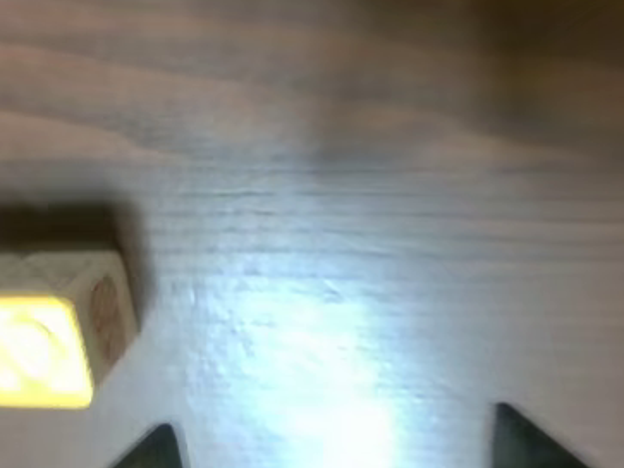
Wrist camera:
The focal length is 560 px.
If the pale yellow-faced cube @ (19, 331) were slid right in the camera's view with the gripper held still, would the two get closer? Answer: yes
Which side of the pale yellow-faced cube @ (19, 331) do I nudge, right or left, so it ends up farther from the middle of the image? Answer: right
